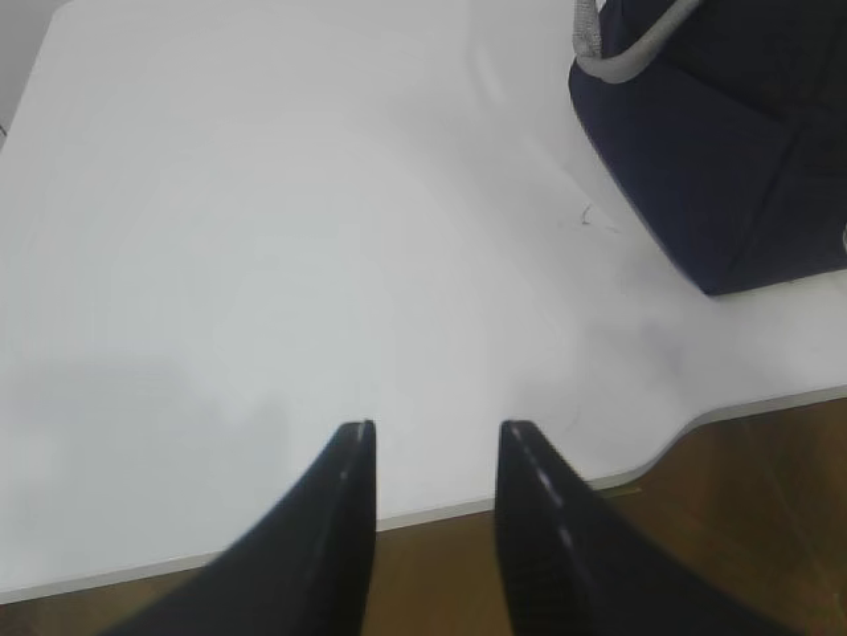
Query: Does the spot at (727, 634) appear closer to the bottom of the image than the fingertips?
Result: Yes.
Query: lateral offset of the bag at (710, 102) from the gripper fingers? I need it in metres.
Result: Roughly 0.138 metres right.
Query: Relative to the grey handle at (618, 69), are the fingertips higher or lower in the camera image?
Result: The fingertips are lower in the camera image.
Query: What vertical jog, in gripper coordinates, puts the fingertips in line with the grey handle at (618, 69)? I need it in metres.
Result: Move 0.063 metres up.
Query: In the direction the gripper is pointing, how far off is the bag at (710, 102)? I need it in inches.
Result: Roughly 9.4 inches.
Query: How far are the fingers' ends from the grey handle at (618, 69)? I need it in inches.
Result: 11.8 inches in a straight line.
